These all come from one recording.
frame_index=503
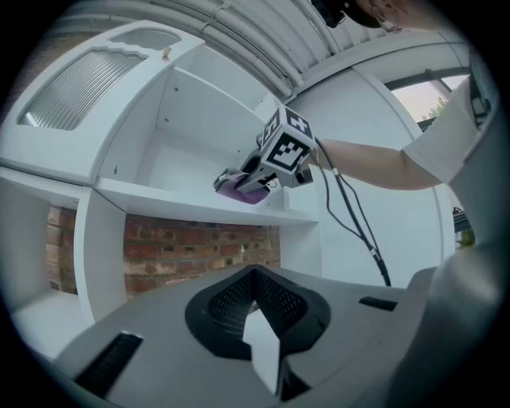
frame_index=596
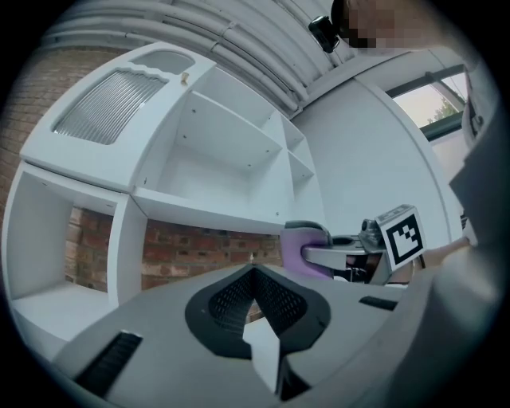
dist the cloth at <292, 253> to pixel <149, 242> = 18.5 inches.
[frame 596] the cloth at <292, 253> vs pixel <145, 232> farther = Pixel <145, 232>.
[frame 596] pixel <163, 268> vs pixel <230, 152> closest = Pixel <163, 268>.
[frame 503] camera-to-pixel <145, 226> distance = 12.7 inches.
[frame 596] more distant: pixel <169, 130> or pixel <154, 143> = Pixel <169, 130>.
